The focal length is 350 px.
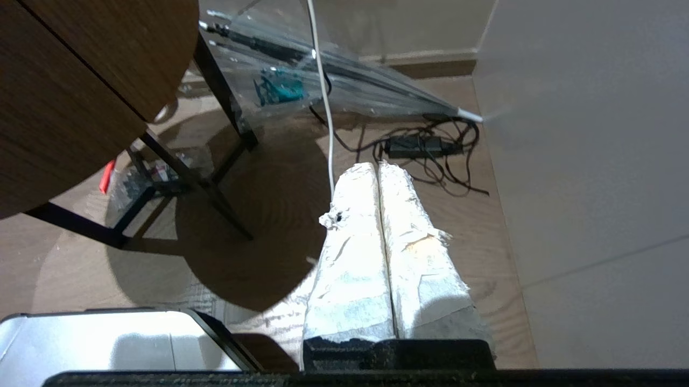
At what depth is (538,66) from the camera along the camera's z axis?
0.511m

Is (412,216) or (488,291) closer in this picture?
(412,216)

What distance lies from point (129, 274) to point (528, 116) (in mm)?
813

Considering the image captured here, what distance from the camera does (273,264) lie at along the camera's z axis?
70.4cm

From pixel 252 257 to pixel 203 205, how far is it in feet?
0.556

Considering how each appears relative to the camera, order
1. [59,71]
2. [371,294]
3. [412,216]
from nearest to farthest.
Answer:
[371,294] < [412,216] < [59,71]

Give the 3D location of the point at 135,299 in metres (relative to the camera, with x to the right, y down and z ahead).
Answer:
(-0.424, 0.212, 0.691)

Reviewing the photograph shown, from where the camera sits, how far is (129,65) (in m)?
0.272

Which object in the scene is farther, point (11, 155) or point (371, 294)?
point (11, 155)

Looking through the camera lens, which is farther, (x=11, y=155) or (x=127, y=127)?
(x=127, y=127)

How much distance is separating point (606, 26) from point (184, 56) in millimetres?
436

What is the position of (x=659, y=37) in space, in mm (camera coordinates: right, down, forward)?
(277, -139, 299)

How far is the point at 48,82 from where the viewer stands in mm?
228

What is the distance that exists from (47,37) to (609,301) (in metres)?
0.561

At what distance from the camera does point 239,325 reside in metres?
0.675

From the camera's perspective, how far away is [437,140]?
74.7 cm

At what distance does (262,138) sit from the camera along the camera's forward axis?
81.6 cm

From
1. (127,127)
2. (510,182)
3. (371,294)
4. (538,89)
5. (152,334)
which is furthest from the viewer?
(510,182)

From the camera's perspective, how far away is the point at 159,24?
287mm

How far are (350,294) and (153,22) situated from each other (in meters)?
0.309

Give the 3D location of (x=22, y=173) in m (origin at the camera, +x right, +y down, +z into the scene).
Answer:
(-0.242, -0.016, 0.255)

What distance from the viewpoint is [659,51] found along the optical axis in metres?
0.300

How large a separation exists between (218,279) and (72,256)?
332 mm
